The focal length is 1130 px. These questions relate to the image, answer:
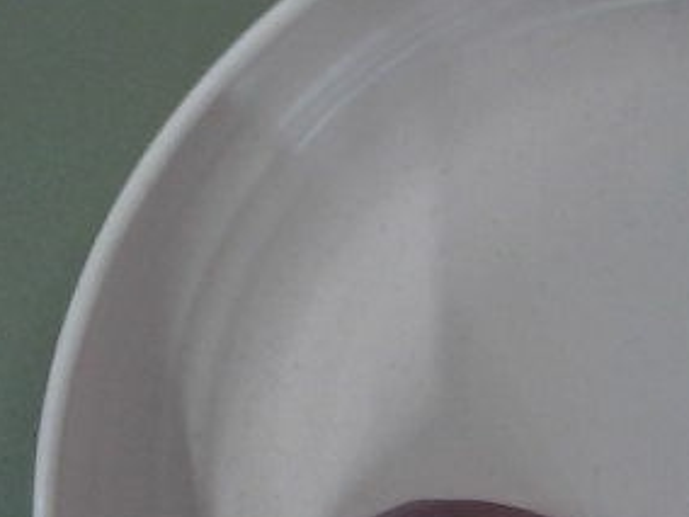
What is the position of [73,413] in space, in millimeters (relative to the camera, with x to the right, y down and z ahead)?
(-39, 22, 164)

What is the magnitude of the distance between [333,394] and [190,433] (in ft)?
0.075

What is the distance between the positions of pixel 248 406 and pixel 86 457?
2.6 centimetres

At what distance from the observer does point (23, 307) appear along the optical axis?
184 mm

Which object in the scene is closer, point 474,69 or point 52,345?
point 474,69

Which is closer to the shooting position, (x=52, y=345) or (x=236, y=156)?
(x=236, y=156)

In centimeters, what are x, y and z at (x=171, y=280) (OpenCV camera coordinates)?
(-2.5, 0.3, 16.6)

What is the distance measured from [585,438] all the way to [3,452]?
9.4 cm

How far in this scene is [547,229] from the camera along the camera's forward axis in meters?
0.173

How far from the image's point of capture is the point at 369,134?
16.7cm

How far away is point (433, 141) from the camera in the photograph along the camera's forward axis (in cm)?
16.9

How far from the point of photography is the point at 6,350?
186 mm

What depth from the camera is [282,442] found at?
0.180 m

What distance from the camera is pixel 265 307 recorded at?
173 mm

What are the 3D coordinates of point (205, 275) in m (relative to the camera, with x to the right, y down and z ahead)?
(-0.021, 0.002, 0.168)

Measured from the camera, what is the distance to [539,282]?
0.571 feet

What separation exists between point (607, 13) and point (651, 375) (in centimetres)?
5.6

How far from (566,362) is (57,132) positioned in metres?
0.088

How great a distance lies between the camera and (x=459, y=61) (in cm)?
16.4

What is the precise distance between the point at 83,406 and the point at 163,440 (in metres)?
0.016
